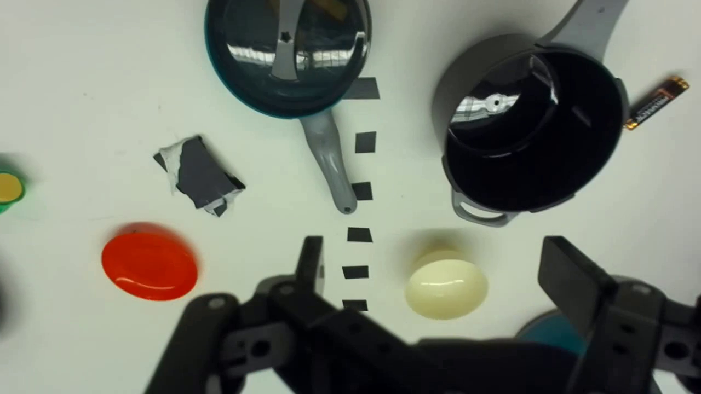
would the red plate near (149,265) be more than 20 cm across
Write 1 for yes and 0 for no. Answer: 0
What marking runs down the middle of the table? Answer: A broken line of short dark strips runs down the middle.
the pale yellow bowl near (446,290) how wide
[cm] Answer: 7.6 cm.
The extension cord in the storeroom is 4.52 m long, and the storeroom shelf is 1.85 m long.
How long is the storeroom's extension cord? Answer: The extension cord is 4.52 m long.
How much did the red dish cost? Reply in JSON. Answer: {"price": null, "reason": "can't tell from the photo"}
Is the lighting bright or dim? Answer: The lighting is bright, with shiny reflections on several objects.
